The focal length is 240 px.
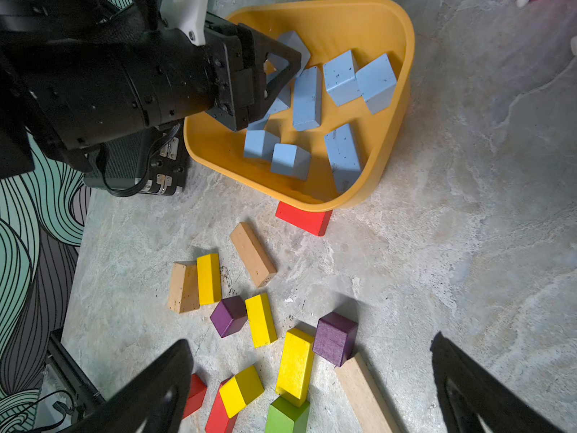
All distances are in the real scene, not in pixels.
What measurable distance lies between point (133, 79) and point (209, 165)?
112 mm

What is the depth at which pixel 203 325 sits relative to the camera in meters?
0.346

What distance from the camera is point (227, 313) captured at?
0.926 feet

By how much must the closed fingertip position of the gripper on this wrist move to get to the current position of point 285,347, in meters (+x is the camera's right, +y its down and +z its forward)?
(-0.010, 0.076, 0.158)

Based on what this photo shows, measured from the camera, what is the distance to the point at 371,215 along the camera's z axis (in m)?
0.233

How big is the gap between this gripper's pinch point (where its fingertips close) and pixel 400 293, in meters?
0.150

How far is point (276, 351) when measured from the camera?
275 millimetres

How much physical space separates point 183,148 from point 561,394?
18.56 inches

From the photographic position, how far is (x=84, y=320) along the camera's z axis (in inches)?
21.43

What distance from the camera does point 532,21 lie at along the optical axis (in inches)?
6.97

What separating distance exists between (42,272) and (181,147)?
493 millimetres

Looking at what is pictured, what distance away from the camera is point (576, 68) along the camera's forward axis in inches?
6.33

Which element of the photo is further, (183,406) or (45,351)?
(45,351)

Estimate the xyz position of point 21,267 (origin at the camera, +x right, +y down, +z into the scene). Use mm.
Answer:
(-570, 101, 567)

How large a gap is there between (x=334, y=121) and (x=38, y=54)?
8.71 inches

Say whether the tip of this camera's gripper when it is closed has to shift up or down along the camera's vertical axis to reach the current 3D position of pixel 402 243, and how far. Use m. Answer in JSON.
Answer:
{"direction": "up", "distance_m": 0.027}

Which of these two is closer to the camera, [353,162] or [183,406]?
[183,406]

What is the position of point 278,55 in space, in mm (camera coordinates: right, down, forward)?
(-8, -136, 220)

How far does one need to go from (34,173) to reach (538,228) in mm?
833

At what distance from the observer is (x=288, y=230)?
0.931ft

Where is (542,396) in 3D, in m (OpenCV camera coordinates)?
(0.175, 0.116, 0.156)

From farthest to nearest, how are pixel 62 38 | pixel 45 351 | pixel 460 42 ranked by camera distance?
pixel 45 351
pixel 460 42
pixel 62 38

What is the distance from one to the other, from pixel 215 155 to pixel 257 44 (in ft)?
0.493

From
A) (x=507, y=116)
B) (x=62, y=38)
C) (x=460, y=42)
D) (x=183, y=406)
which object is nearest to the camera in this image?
(x=183, y=406)

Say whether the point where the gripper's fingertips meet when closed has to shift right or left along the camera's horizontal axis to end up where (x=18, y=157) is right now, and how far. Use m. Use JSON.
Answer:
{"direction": "left", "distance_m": 0.148}

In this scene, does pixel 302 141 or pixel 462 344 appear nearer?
pixel 462 344

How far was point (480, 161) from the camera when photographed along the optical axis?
18.8 cm
